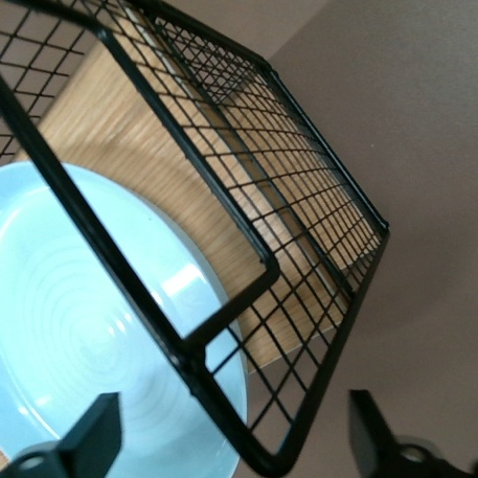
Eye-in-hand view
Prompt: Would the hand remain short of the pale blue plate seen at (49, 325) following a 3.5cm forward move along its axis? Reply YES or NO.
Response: YES

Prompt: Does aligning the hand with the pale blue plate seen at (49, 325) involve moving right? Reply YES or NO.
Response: NO

